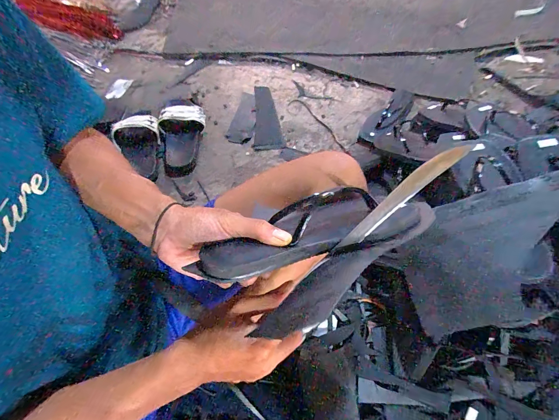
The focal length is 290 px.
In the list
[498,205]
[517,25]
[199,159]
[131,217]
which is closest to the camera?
[131,217]

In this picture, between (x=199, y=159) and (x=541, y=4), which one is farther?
(x=541, y=4)

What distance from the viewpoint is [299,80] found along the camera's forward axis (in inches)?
37.27

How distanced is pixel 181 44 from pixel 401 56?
0.76 metres

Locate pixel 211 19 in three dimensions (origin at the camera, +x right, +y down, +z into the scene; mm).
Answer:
(-263, -736, 1119)

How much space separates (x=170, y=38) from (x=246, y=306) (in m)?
1.08

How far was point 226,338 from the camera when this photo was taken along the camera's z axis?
0.28 meters

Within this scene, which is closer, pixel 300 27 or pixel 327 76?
pixel 327 76

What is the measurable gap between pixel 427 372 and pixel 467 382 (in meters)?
0.06

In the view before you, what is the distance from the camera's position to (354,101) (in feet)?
2.97

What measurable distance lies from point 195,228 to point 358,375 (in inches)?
15.17

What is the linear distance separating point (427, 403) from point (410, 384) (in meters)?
0.04

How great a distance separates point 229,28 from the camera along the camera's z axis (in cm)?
111.1

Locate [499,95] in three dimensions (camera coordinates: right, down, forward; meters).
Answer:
(0.670, -0.349, 0.881)

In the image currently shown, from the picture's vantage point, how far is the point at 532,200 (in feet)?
1.35

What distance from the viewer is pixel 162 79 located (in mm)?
929

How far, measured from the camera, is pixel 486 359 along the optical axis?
466 millimetres

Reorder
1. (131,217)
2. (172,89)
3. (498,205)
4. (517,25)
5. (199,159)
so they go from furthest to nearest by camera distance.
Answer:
(517,25) → (172,89) → (199,159) → (498,205) → (131,217)

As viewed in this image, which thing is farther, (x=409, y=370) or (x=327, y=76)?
(x=327, y=76)

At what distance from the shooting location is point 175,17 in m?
1.09

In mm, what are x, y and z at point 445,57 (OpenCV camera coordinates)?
(547, -500, 950)

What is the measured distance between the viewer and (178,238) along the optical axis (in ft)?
0.91

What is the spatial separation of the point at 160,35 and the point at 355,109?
0.72 metres
